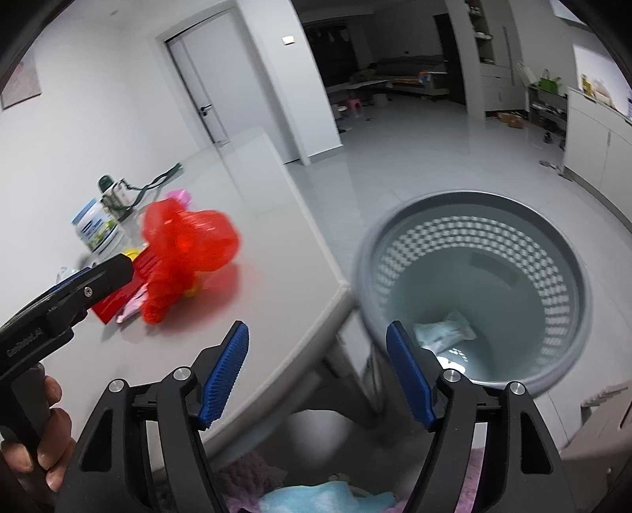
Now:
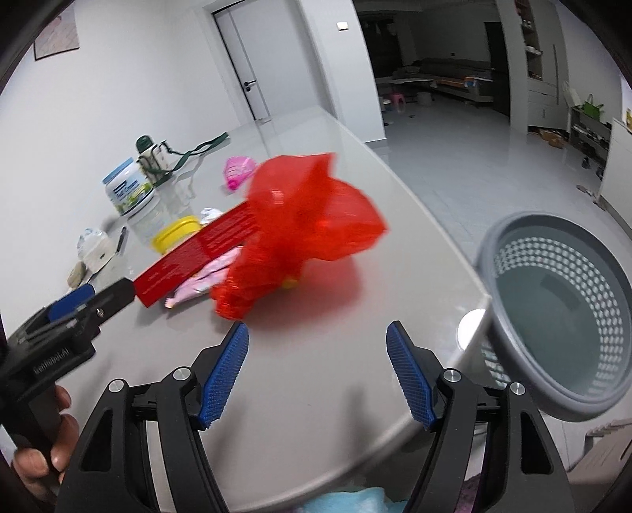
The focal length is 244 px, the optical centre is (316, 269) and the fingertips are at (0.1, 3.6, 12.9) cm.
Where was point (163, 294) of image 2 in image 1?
[115, 312]
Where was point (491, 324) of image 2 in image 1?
[356, 308]
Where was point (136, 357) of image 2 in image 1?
[105, 366]
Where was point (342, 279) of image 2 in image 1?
[228, 284]
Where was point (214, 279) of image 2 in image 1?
[146, 297]
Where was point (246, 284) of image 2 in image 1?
[157, 295]
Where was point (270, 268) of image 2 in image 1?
[170, 282]
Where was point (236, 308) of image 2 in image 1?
[153, 315]
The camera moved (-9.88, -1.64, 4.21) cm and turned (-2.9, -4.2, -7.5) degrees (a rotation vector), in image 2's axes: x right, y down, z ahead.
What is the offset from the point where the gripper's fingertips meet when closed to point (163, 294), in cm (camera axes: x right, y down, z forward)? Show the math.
In image 1: (115, 312)
Lens distortion: too large to triangulate
Estimated depth ~ 23.5 cm
Right of the camera ~ -17.3 cm
Down from the camera ~ 2.8 cm
From the fingertips = (right, down, depth) - fingertips = (-17.3, 2.8, 23.5) - (0.1, 3.6, 12.9) = (-17.4, -0.8, 10.6) cm
Is that point where the fingertips would close? no
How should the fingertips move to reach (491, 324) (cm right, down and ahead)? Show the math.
In image 1: (356, 308)
Lens distortion: too large to triangulate
Estimated depth ~ 15.7 cm
Right of the camera ~ 14.3 cm
Down from the camera ~ 4.4 cm
From the fingertips = (right, down, depth) - fingertips = (14.3, 4.4, 15.7) - (0.1, 3.6, 12.9) = (14.2, 0.8, 2.8) cm
Is that point where the fingertips would close? no
